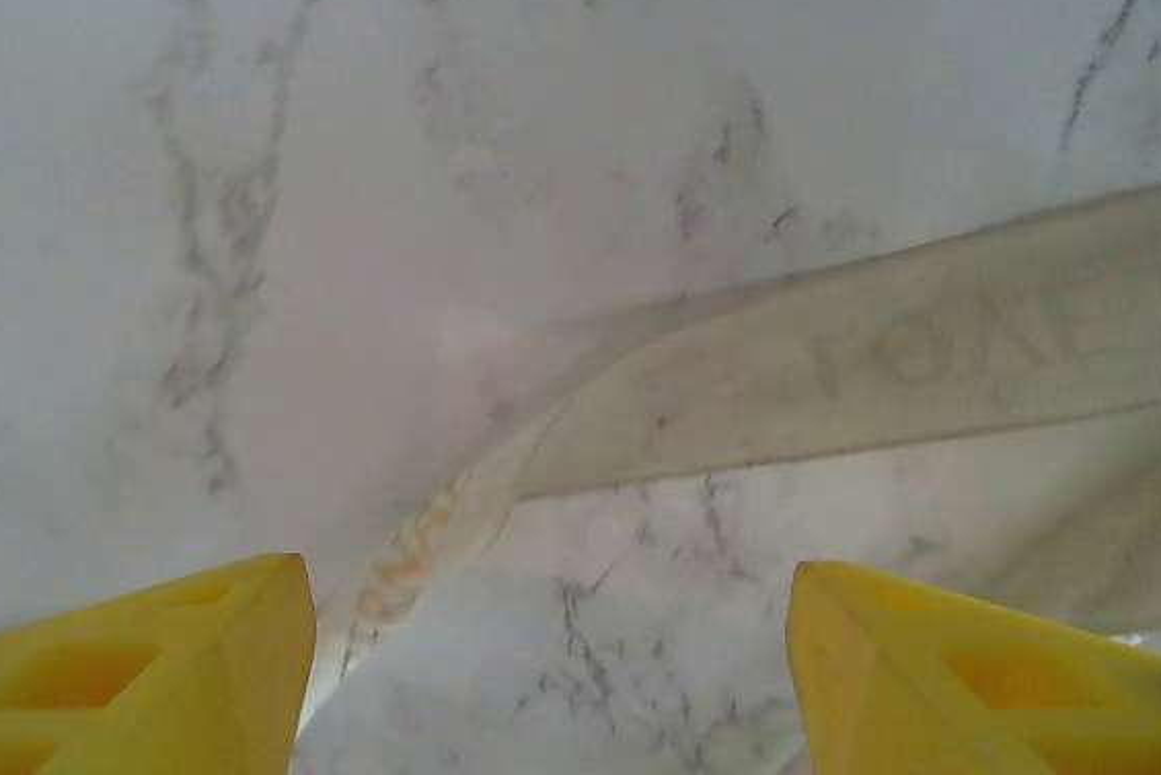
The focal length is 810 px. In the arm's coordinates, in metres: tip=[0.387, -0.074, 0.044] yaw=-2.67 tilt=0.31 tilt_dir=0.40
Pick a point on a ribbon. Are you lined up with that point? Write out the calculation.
Ribbon: pixel (876, 354)
Going straight down, the gripper lands at: (618, 446)
Offset right in the image: about 0.033 m
Offset up in the image: about 0.021 m
Image right, in the arm's axes = (cos(yaw), sin(yaw)) = (cos(-2.67), sin(-2.67)) = (-0.891, -0.454)
Image up, in the arm's axes = (-sin(yaw), cos(yaw)) = (0.454, -0.891)
Move = offset right * image right + offset up * image up = 0.033 * (-0.891, -0.454) + 0.021 * (0.454, -0.891) = (-0.020, -0.034) m
Goal = tip + move = (0.387, -0.074) + (-0.020, -0.034) = (0.367, -0.108) m
Length of the move = sqrt((-0.020)^2 + (-0.034)^2) = 0.039 m
Lined up (within 0.02 m)? 0.039 >= 0.02, so no
